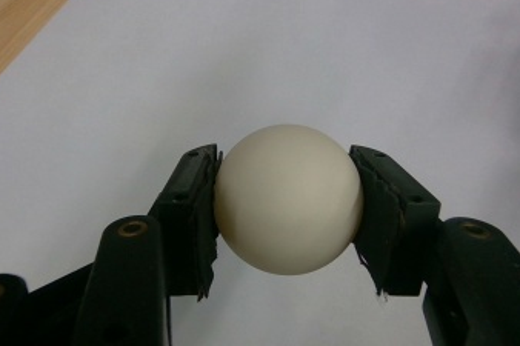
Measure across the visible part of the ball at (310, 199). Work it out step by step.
True size ≈ 3.9 cm
Edge pixels: (214, 199), (362, 199)
Size in the image = 362 - 214 = 148 px
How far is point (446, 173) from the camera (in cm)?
22.8
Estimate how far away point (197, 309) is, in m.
0.21
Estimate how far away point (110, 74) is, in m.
0.26
